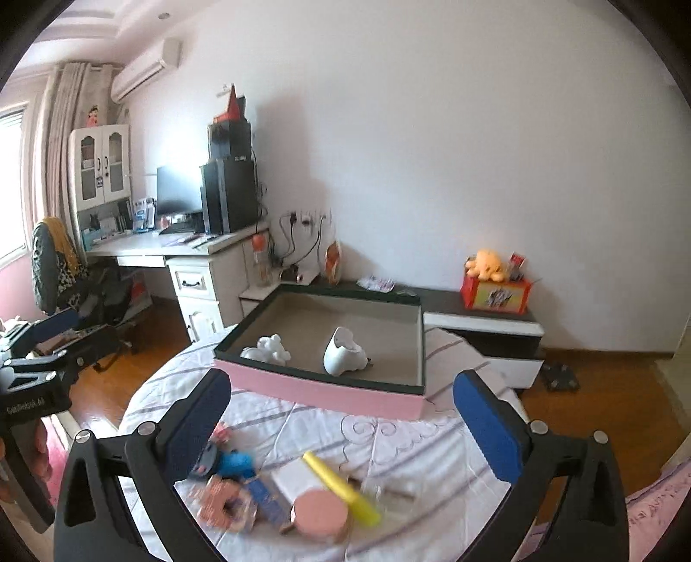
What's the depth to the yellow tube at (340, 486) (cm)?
~20.1 cm
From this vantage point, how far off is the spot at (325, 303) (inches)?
~20.3 in
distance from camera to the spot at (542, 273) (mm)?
~1165 mm
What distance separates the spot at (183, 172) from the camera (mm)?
~1290 mm
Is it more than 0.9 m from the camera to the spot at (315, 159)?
Yes
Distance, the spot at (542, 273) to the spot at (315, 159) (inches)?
~54.3 in
